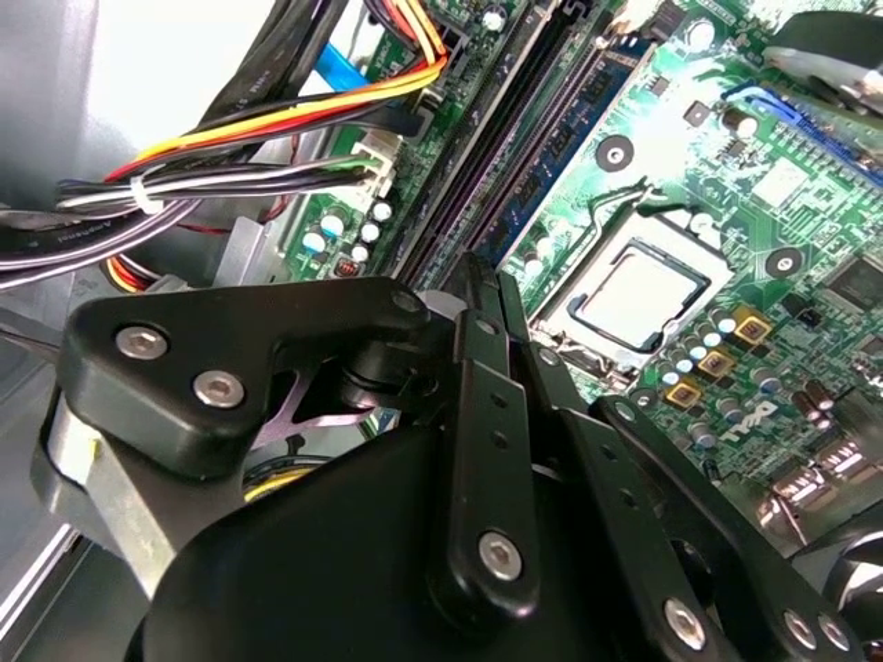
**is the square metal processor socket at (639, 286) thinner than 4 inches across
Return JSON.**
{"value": true}

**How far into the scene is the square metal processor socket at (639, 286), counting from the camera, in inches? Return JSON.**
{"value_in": 7.7}

